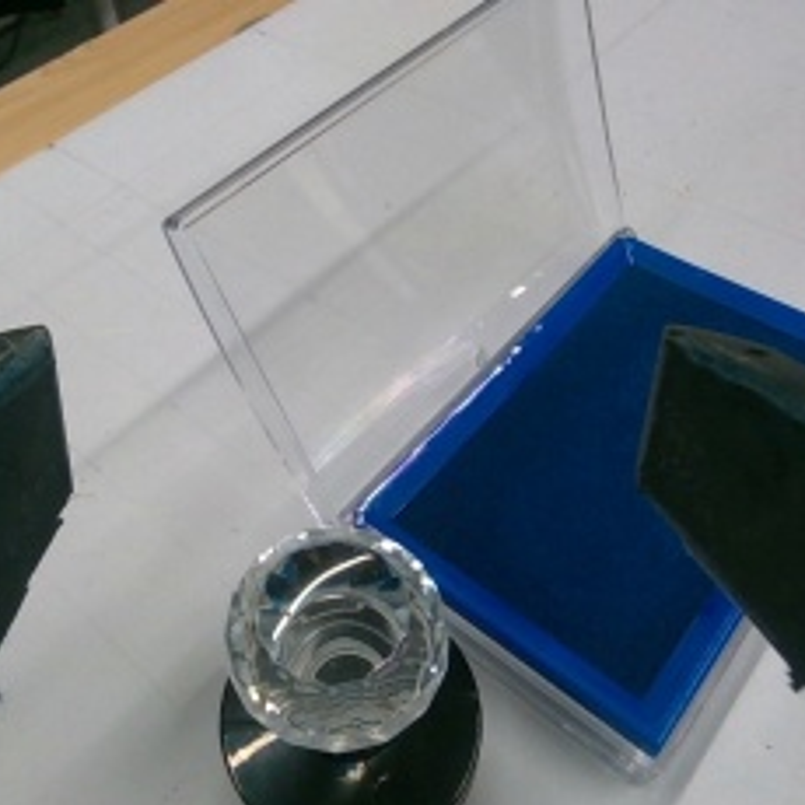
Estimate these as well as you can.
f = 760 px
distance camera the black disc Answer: About 14.0 centimeters.
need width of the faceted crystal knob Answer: About 3.3 centimeters.
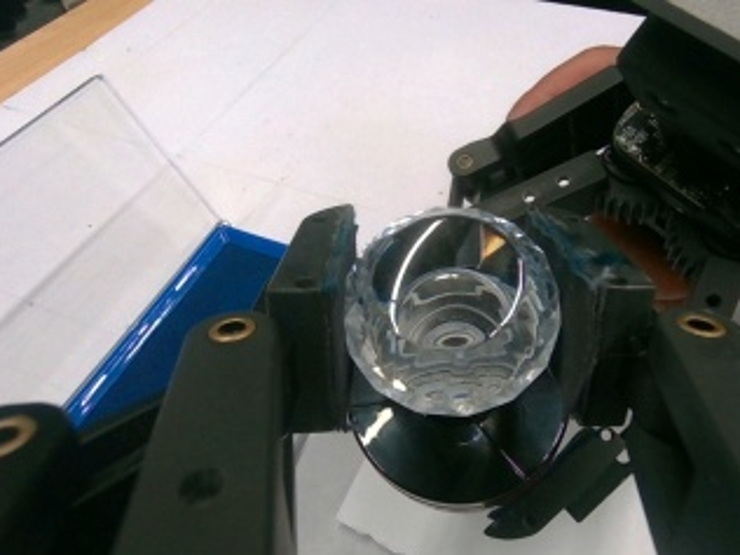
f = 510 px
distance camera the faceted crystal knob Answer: About 9.2 centimeters.
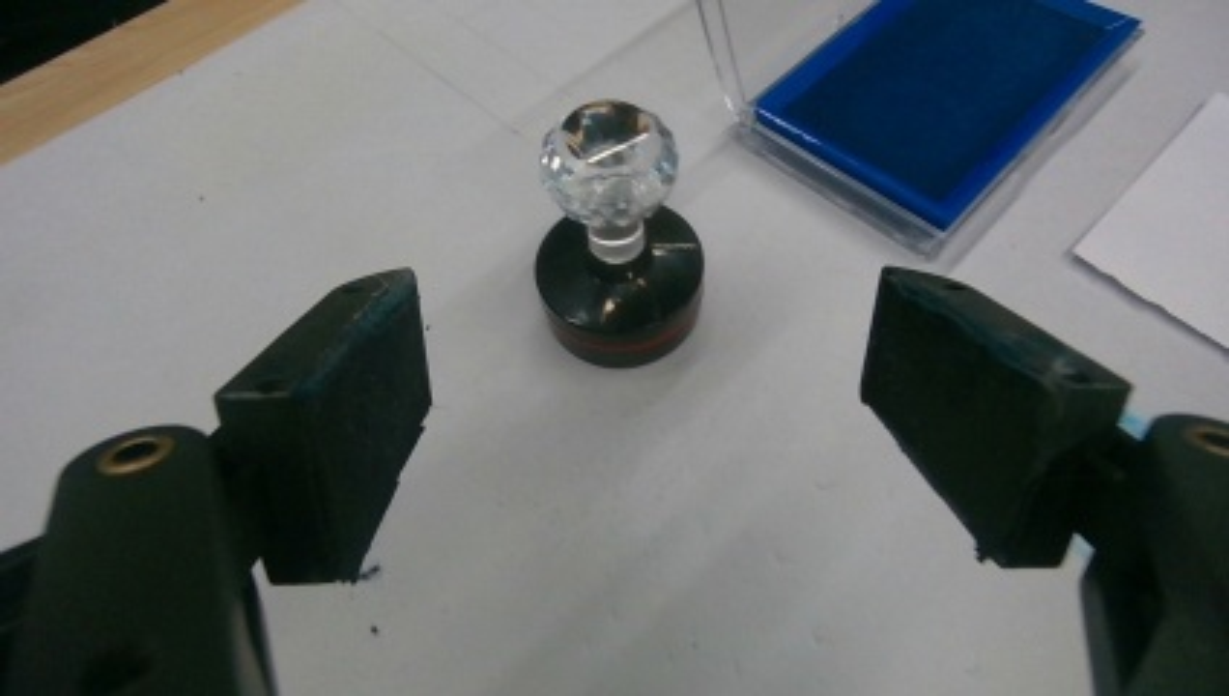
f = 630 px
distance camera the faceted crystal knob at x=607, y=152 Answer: About 15.2 centimeters.
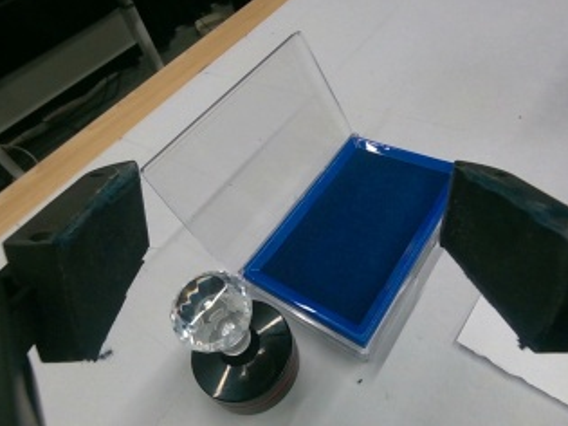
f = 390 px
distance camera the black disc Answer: About 18.2 centimeters.
